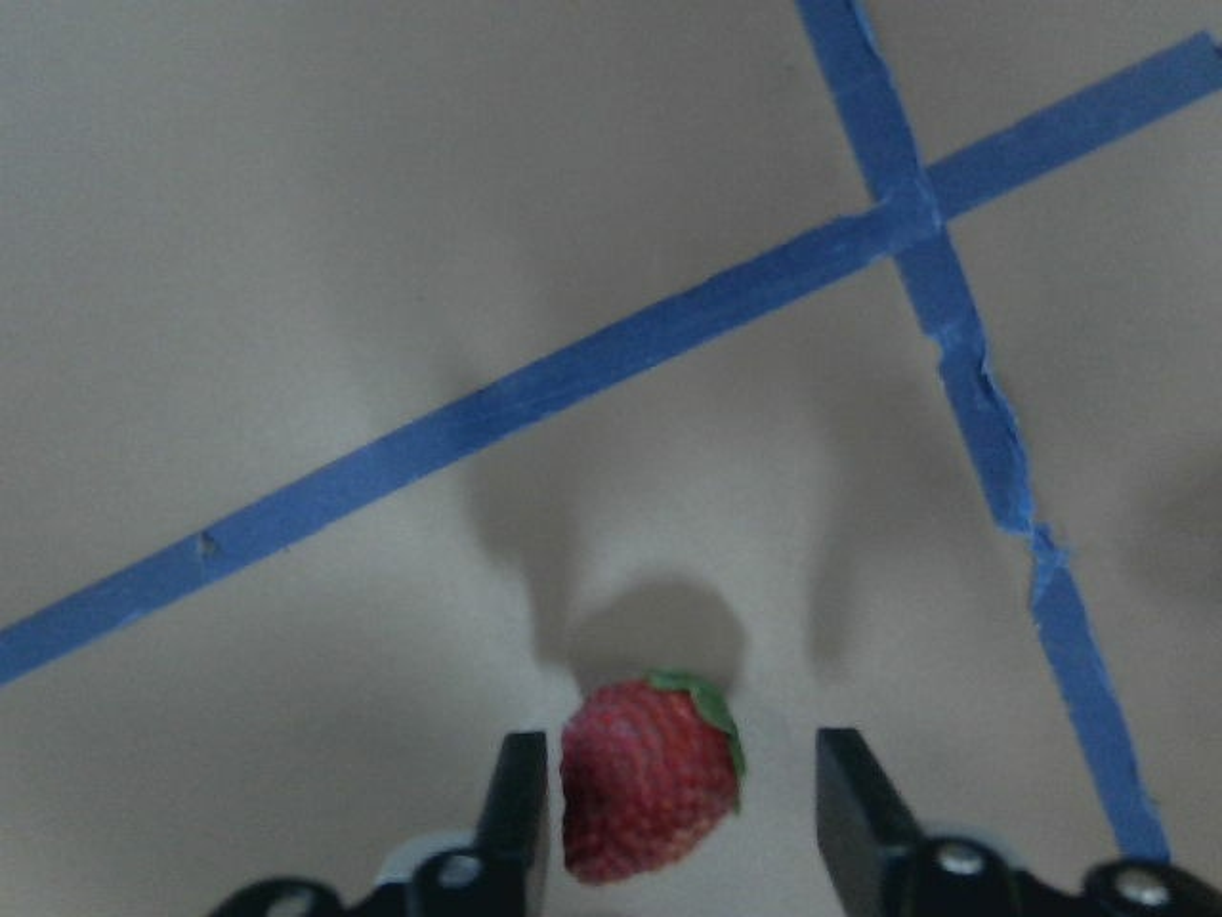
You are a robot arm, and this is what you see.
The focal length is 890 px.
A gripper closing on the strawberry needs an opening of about 3.4 cm.
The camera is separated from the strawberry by 15.4 cm.
